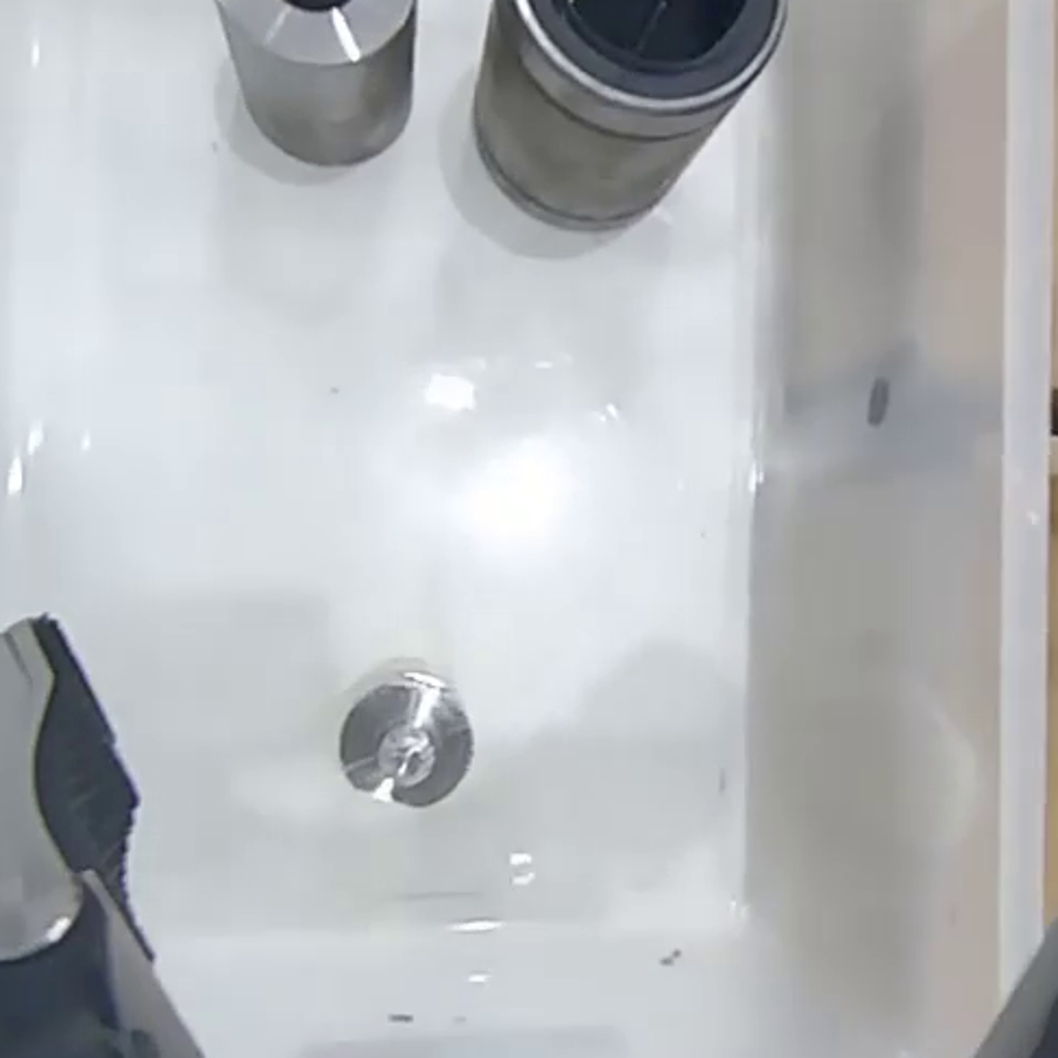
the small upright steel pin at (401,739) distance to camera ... 20 centimeters
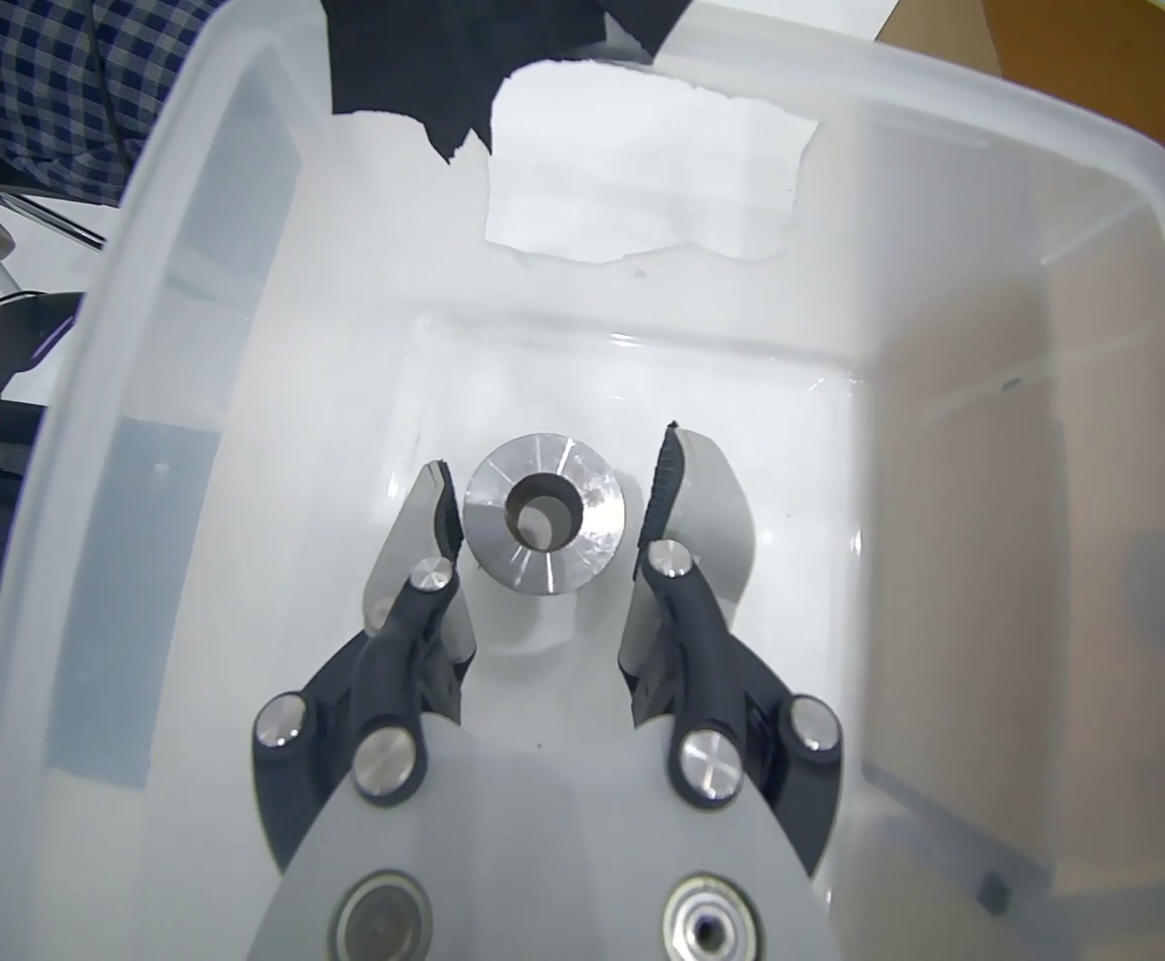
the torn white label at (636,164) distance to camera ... 10 centimeters
